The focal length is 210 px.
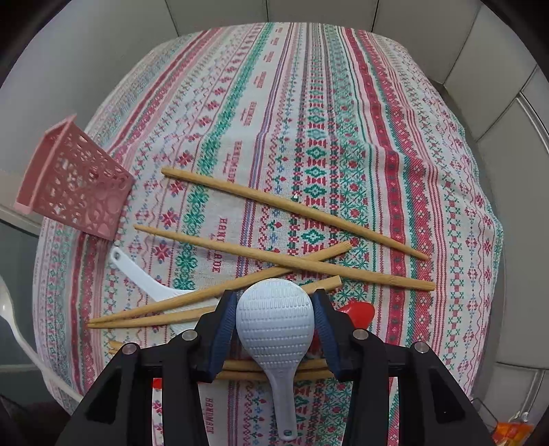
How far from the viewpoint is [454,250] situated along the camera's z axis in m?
0.140

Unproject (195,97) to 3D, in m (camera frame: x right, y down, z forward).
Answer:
(-0.101, -0.181, 0.207)

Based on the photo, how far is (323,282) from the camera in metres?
0.134

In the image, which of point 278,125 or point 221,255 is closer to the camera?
point 221,255

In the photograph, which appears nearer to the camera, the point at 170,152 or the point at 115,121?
the point at 170,152

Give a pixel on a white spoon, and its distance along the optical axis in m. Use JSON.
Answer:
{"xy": [141, 274], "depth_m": 0.149}

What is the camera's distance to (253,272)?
144 mm

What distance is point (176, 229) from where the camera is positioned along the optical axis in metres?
0.158

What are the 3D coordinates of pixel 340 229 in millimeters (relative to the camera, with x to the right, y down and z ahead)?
(48, -9, 152)

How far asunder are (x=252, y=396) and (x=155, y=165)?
22.2 cm

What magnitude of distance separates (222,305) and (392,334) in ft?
0.410

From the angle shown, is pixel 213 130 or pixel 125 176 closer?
pixel 125 176

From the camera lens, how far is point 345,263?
0.477ft

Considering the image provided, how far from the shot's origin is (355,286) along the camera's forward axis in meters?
0.141

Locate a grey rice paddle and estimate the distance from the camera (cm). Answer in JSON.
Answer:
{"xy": [275, 322], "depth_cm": 10.9}

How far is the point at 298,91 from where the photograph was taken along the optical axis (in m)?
0.198

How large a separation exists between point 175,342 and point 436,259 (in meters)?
0.191

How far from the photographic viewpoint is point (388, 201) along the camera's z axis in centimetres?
15.5

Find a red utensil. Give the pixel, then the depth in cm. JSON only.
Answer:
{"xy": [358, 313], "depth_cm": 13.4}

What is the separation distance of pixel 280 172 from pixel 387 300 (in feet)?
0.426
